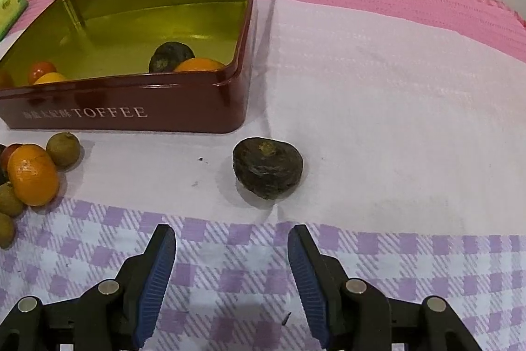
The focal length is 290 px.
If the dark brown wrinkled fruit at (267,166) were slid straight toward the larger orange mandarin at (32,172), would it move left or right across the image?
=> Left.
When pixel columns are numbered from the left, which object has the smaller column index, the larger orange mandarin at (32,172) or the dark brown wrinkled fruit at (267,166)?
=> The larger orange mandarin.
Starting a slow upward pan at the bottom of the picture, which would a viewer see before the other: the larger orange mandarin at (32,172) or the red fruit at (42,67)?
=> The larger orange mandarin.
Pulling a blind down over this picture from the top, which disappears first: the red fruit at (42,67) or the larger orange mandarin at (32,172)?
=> The red fruit.
